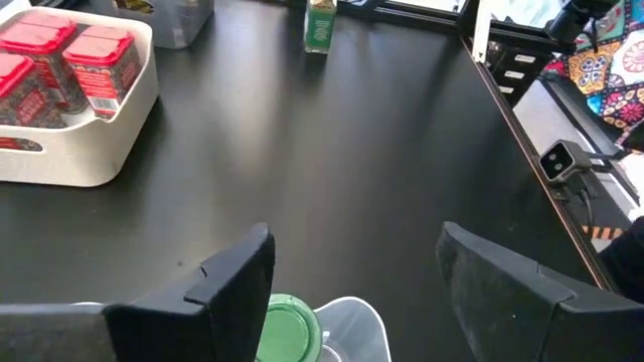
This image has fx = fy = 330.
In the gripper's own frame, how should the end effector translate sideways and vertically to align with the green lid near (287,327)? 29 mm left, 68 mm down
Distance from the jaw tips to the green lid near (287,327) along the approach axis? approximately 33 mm
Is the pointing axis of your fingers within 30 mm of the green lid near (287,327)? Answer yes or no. no
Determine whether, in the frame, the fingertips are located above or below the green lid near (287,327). above
